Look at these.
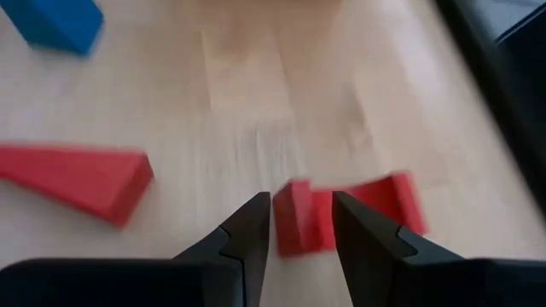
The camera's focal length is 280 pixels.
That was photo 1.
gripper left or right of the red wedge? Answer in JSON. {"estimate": "right"}
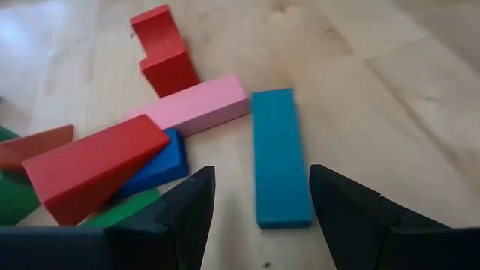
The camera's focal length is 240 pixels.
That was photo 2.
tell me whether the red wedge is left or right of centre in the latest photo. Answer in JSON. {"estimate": "left"}
